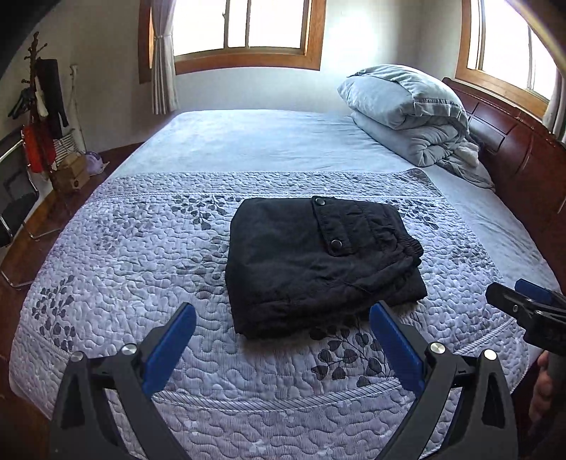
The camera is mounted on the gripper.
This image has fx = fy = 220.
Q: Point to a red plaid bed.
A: red plaid bed not visible
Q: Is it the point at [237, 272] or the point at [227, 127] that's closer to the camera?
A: point at [237, 272]
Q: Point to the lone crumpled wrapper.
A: no lone crumpled wrapper visible
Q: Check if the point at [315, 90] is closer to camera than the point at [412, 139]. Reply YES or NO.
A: NO
